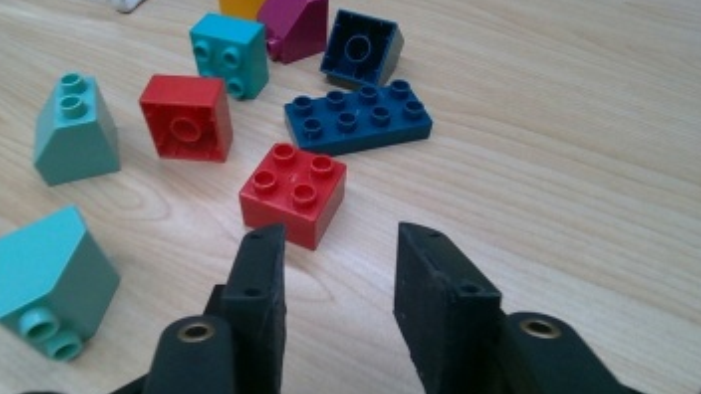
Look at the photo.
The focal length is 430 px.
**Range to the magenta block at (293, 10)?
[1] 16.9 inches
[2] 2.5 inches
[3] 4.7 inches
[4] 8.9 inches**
[4]

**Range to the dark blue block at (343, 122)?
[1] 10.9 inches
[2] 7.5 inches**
[2]

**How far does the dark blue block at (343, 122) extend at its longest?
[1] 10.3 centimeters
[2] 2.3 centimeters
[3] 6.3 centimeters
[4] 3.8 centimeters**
[3]

